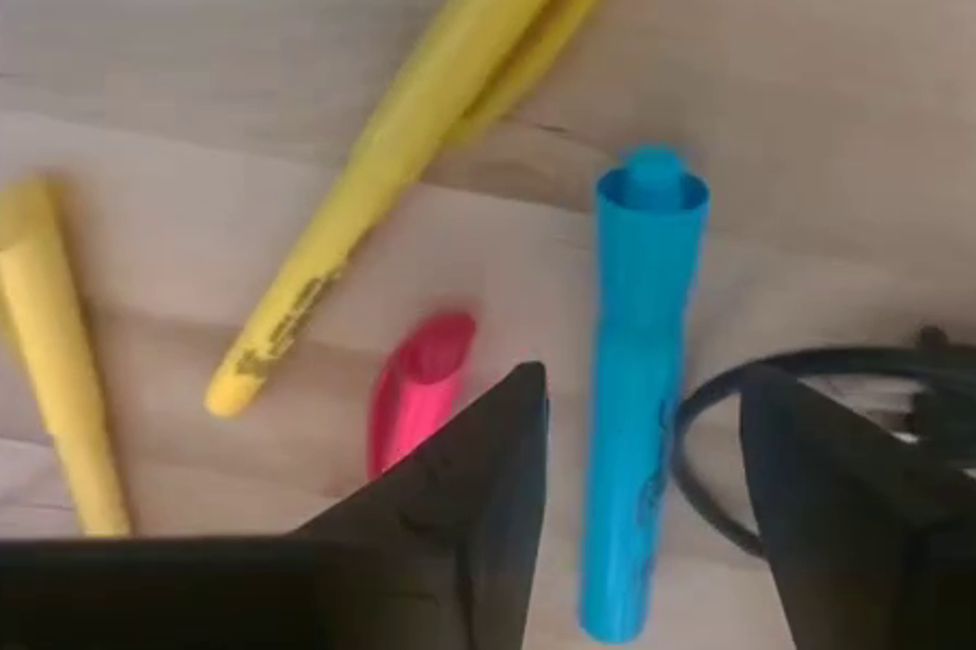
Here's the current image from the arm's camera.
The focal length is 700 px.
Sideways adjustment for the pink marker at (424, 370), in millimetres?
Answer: left by 41
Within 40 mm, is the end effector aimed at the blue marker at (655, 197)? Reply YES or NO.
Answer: YES.
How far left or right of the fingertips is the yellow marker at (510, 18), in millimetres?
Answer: left by 21
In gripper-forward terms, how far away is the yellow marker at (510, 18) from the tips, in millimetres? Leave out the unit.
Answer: 8
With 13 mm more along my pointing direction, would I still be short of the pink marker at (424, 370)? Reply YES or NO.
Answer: YES.
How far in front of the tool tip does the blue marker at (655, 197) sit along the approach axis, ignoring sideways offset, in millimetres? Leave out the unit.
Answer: 9
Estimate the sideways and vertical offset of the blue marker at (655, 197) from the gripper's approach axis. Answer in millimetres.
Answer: right by 1, up by 29
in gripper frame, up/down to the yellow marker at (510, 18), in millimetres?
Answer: up by 55
